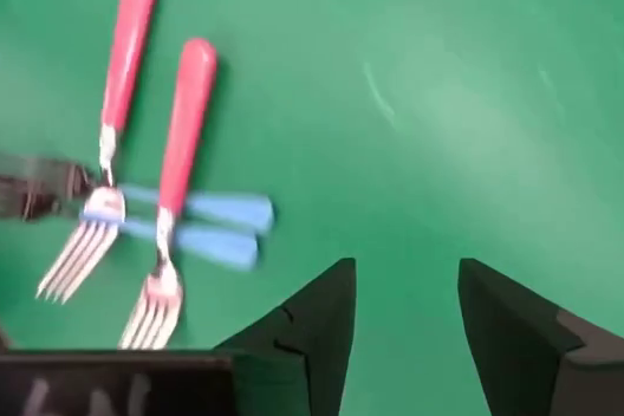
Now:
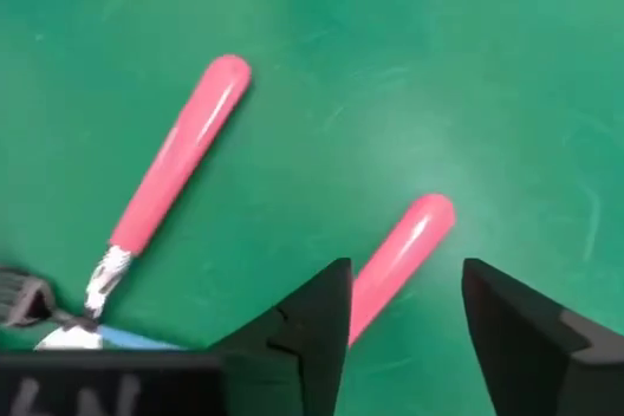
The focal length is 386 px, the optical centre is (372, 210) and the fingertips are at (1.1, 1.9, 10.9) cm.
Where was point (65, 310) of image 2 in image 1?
[93, 179]
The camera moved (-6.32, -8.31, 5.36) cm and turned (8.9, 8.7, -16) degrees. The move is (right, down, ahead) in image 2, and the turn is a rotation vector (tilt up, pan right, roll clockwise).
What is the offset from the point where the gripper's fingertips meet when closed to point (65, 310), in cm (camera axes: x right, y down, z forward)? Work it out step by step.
Match in image 1: (93, 179)
Lens distortion: small
Corrected for the turn = (93, 179) rotated by (-8.9, -8.7, 16) degrees = (13, 145)
Shift in y = 145 - 310 = -165 px
Pixels from centre = 145 - 210 = -65 px
Depth = (focal length * move down - pixels from centre * move ahead) / shift = (386 * (-8.31) - (-65) * 5.36) / (-165) = (-3207.66 - (-348.4)) / (-165) = -2859.26 / (-165) = 17.3 cm
Right of the camera ~ -14.0 cm
Down from the camera ~ 4.6 cm
From the fingertips = (right, down, depth) - fingertips = (-14.0, 4.6, 17.3) - (1.1, 1.9, 10.9) = (-15.1, 2.7, 6.4) cm
If I closed now, would that point be between the fingertips? no
